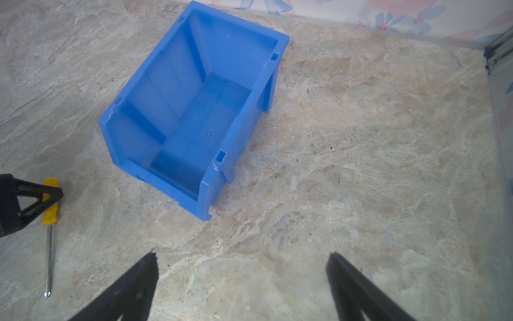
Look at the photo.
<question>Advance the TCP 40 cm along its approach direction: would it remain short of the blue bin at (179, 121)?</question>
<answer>no</answer>
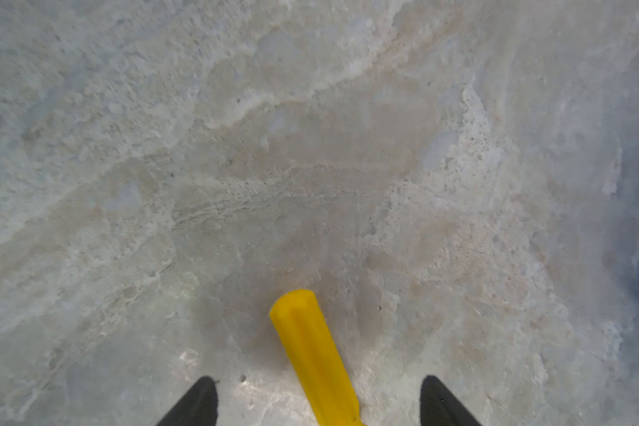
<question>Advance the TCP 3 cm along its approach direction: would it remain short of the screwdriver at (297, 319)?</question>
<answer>no</answer>
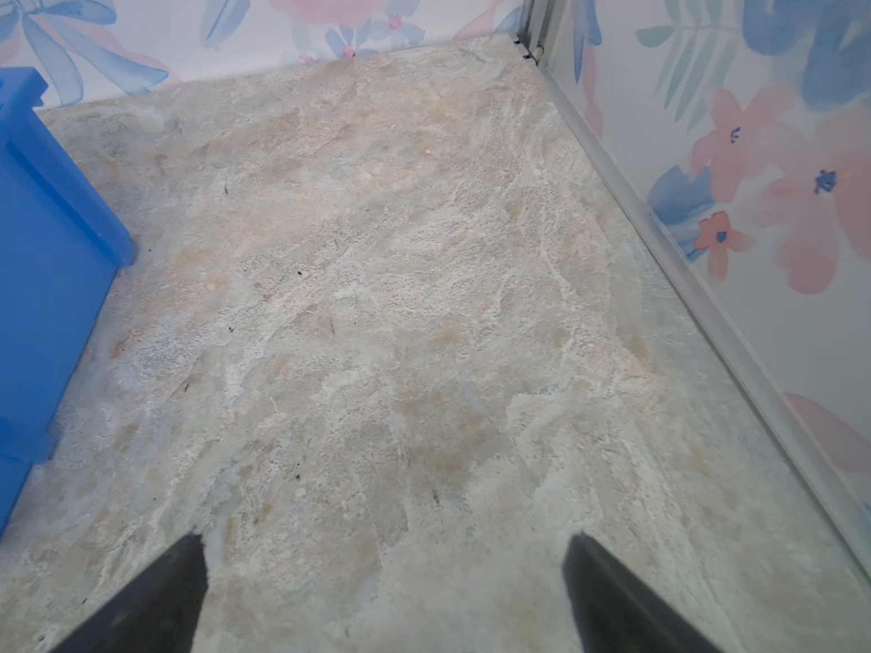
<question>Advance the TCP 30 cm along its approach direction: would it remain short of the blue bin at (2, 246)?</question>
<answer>no</answer>
